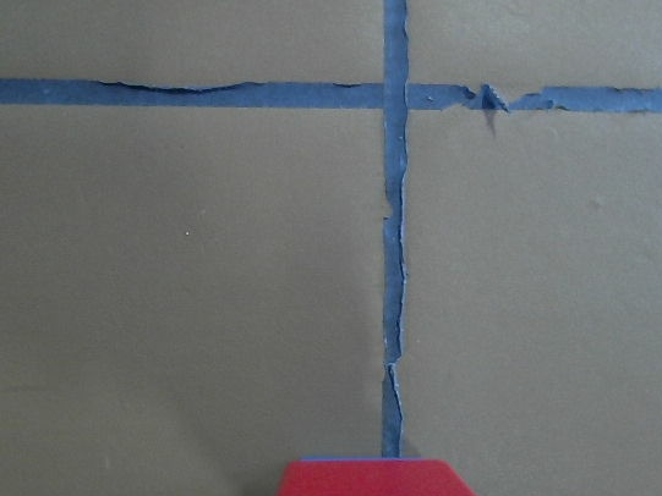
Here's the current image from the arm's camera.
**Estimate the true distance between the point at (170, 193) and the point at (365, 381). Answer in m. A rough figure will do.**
Close to 0.11m.

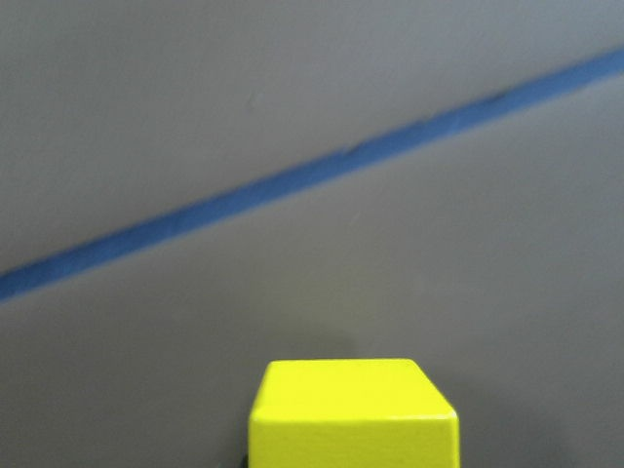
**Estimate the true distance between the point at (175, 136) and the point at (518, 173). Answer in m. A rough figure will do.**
Close to 0.13m.

